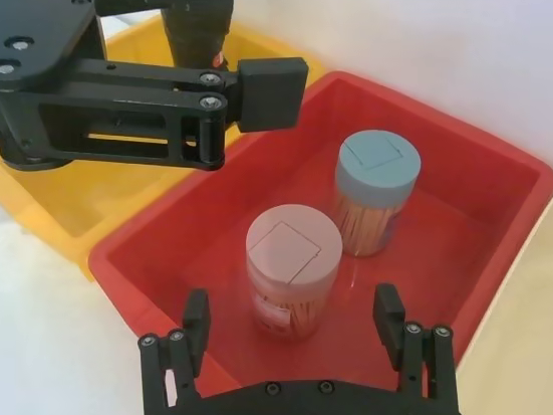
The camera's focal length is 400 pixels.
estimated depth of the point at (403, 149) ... 246 millimetres
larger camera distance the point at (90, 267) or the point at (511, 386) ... The point at (511, 386)
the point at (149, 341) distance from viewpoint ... 142 millimetres
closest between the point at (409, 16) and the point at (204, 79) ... The point at (204, 79)
